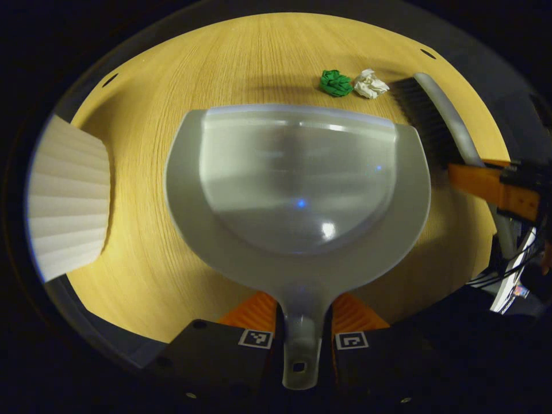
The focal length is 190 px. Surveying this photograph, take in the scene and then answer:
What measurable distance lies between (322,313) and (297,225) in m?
0.082

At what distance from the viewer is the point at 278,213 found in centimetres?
15.0

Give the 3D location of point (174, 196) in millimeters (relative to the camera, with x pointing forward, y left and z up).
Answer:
(120, 75, 8)

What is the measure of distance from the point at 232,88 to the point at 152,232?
0.180m

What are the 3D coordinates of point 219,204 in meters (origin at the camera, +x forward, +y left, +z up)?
(0.152, 0.049, 0.003)

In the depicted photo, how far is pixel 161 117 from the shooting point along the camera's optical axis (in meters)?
0.150

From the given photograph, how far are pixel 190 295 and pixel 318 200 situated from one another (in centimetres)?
15.6

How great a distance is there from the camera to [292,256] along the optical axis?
14.3cm

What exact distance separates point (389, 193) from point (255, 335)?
16.2 cm

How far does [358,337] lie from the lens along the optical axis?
0.057 meters

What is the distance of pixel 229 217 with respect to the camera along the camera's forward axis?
0.497ft

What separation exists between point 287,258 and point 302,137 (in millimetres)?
115

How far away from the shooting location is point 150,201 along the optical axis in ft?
0.482

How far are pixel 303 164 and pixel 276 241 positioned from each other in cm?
7.6

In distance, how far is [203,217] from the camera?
139mm

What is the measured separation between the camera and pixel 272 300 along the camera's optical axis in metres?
0.103

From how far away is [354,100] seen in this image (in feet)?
0.519

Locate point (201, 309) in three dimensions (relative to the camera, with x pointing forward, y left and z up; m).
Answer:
(0.143, 0.077, -0.111)
